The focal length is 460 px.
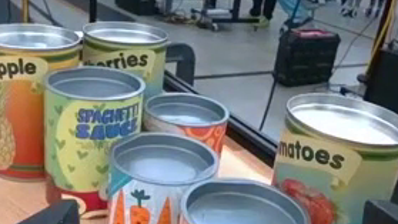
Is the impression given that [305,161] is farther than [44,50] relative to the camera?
No

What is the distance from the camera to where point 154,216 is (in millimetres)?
254

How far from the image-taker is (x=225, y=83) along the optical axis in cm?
370.7

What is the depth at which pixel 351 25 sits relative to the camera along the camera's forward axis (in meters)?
5.193

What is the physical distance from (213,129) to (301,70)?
382.5cm

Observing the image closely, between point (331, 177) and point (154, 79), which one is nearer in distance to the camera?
point (331, 177)

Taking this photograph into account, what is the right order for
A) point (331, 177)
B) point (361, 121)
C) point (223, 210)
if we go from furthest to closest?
point (361, 121) > point (331, 177) > point (223, 210)

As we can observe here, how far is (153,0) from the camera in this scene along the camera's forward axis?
197.93 inches

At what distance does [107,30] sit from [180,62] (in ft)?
1.339

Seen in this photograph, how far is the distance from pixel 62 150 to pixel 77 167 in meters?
0.014

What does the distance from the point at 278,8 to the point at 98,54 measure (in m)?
5.621

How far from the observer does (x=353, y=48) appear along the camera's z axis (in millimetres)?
4804

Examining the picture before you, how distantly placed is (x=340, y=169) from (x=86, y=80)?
172 mm

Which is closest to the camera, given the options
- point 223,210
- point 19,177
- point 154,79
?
point 223,210

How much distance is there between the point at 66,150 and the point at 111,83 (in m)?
0.057

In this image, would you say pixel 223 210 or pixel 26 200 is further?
pixel 26 200

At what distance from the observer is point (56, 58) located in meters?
0.315

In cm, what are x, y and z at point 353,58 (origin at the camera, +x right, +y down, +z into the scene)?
(149.4, -52.1, 458.1)

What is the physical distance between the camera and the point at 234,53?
4461 millimetres

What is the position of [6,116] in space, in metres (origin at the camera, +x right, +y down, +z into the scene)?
(-0.131, 0.003, 0.311)

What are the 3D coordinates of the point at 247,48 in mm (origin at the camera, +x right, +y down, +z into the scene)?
(484, -641, 4734)

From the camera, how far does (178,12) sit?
532.2 centimetres

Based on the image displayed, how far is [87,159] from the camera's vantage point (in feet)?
0.943
